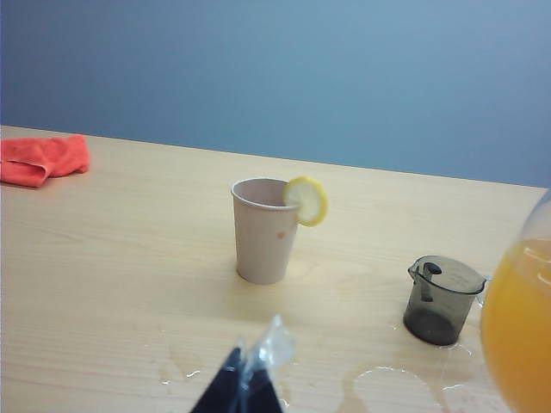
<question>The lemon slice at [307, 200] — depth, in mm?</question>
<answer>Somewhere near 361 mm.</answer>
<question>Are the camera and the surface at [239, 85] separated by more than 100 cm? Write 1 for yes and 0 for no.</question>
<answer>0</answer>
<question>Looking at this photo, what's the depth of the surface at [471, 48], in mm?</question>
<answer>Looks like 695 mm.</answer>
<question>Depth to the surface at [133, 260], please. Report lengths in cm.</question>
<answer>Maybe 41.5 cm.</answer>
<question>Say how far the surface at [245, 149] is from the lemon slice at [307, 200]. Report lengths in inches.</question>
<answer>Around 17.5 in, point to point.</answer>
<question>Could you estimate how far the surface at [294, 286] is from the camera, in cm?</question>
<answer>40.7 cm.</answer>
